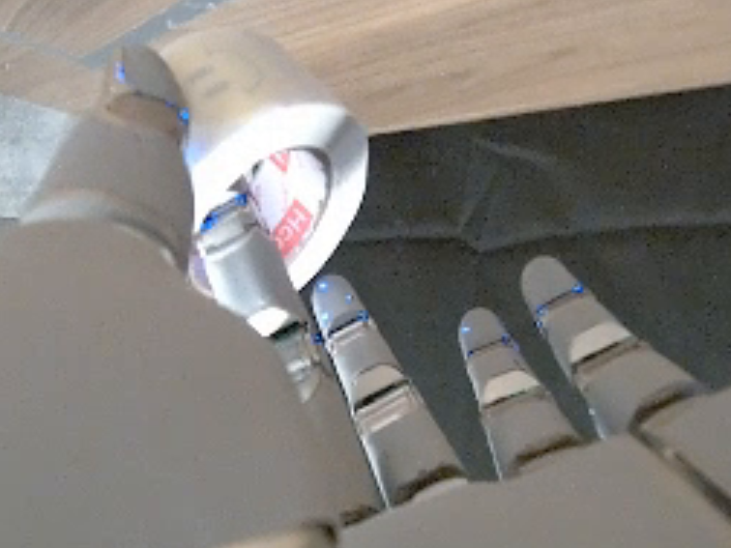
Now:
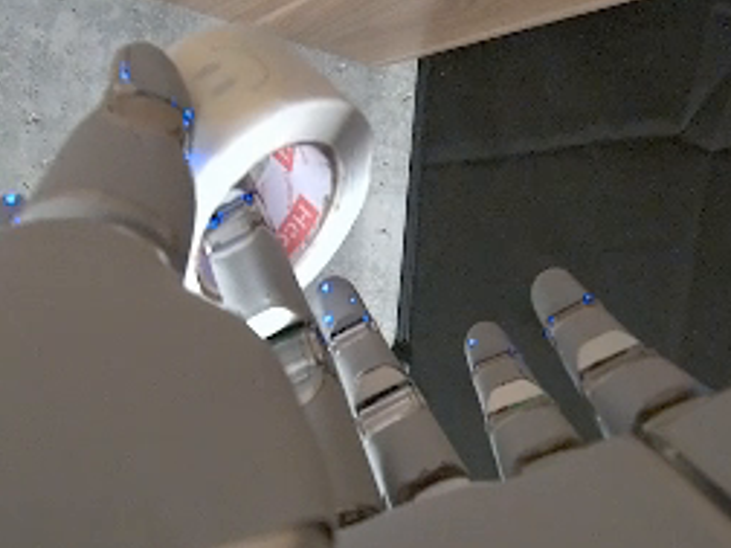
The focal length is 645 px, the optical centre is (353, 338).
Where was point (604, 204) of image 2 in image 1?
[405, 289]
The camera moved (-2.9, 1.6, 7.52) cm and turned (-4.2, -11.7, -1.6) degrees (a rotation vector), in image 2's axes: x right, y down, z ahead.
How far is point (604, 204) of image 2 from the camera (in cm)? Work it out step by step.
Same point in image 1: (405, 289)
Lens distortion: small, but non-square pixels can throw off triangulation
Depth by eye: about 55.5 cm
